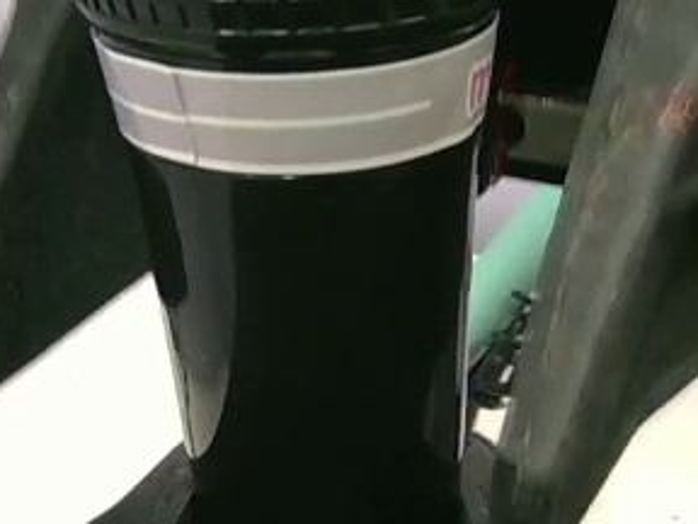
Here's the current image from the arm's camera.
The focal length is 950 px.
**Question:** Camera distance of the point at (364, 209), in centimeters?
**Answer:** 8.7

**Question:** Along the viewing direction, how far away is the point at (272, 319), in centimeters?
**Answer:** 9.2

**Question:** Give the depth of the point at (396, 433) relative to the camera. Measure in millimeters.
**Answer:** 101

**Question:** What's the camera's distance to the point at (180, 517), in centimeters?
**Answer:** 10.8

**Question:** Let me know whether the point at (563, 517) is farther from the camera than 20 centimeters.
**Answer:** no

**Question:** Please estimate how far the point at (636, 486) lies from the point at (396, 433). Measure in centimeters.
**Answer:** 62.7

